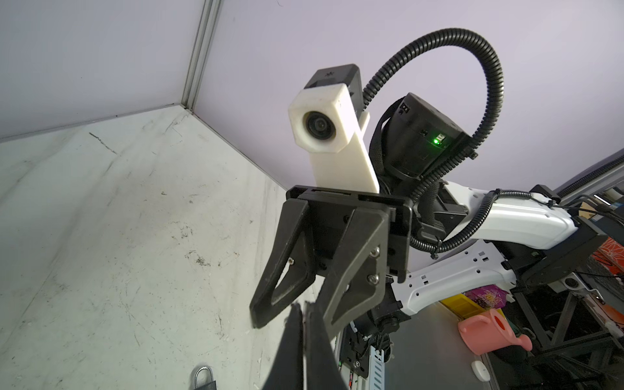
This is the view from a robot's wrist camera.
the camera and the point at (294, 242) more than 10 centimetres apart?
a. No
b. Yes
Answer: b. Yes
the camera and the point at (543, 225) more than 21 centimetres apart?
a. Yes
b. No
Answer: a. Yes
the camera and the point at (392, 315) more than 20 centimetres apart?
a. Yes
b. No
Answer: a. Yes
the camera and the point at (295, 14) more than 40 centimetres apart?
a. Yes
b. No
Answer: a. Yes
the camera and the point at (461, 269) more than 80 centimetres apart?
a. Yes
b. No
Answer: b. No
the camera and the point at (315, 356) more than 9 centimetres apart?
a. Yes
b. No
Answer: b. No
